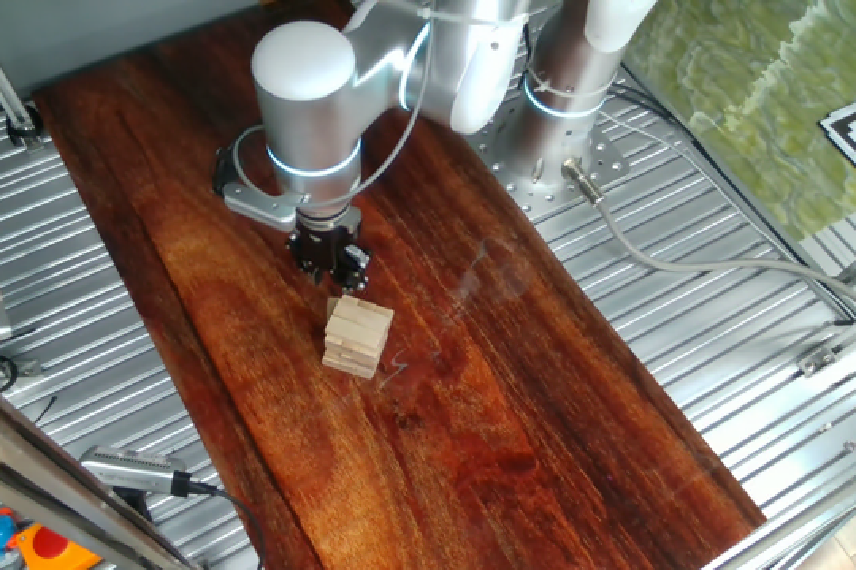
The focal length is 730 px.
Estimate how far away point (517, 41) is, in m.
0.714
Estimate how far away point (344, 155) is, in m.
0.754
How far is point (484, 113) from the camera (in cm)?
72.6
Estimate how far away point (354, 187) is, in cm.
81.6
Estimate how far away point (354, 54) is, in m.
0.667
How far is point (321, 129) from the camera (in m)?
0.701
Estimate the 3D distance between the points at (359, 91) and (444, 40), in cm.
9.5
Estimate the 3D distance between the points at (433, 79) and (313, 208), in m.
0.197
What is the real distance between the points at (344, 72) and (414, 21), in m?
0.111
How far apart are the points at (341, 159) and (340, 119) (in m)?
0.057
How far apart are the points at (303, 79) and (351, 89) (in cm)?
5.9
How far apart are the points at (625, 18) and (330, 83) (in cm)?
46.5
